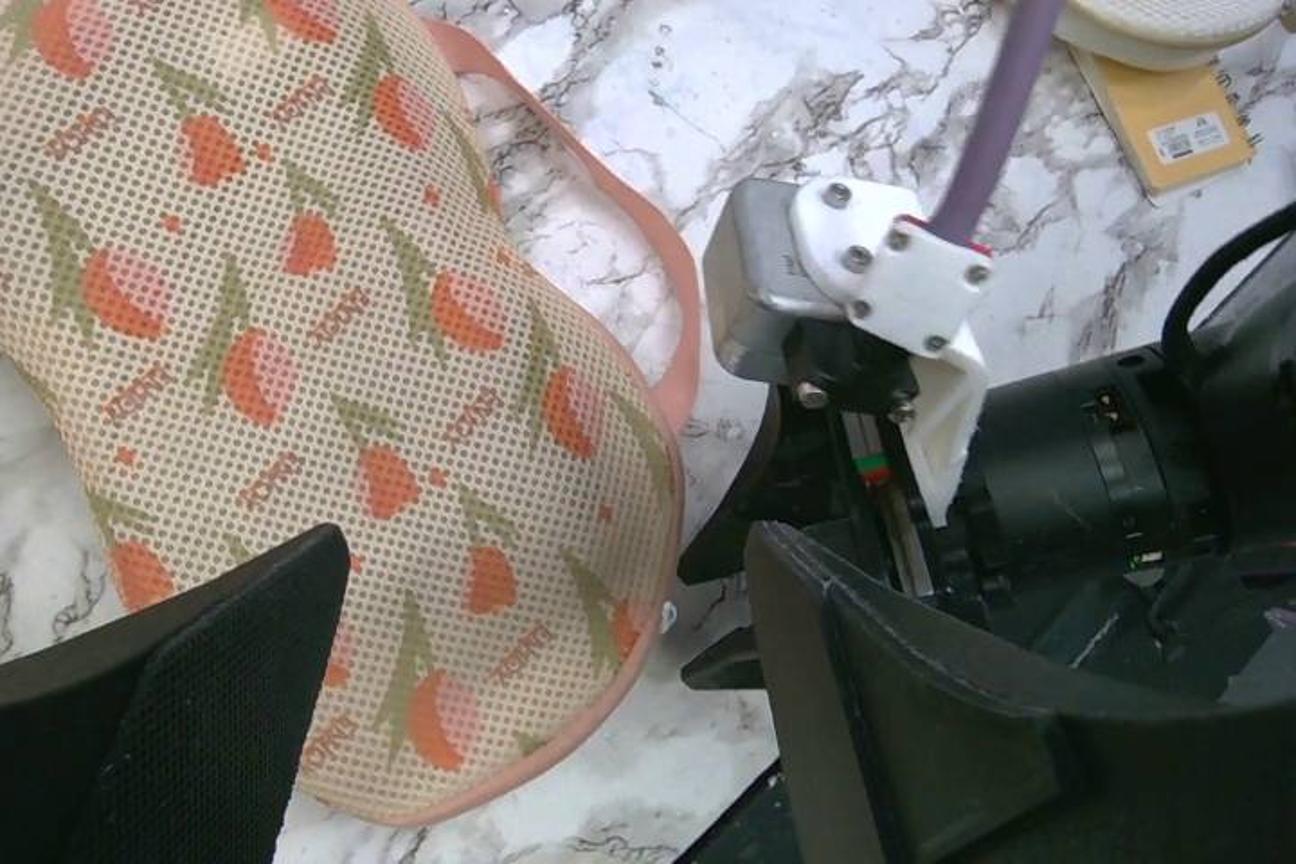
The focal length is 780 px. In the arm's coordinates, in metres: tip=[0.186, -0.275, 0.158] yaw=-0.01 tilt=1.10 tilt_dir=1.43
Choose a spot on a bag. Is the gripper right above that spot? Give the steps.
Bag: at (186, 175)
Spot straight below the gripper: (479, 565)
Offset right in the image ~ -0.093 m
Offset up in the image ~ 0.116 m
Image right, in the arm's axes = (cos(yaw), sin(yaw)) = (cos(-0.01), sin(-0.01)) = (1.000, -0.010)
Image up, in the arm's axes = (-sin(yaw), cos(yaw)) = (0.010, 1.000)
Move = offset right * image right + offset up * image up = -0.093 * (1.000, -0.010) + 0.116 * (0.010, 1.000) = (-0.092, 0.117) m
Target = tip + move = (0.186, -0.275) + (-0.092, 0.117) = (0.094, -0.158) m
Length of the move = sqrt((-0.092)**2 + 0.117**2) = 0.149 m
Lined up (within 0.02 m)? 0.149 >= 0.02, so no
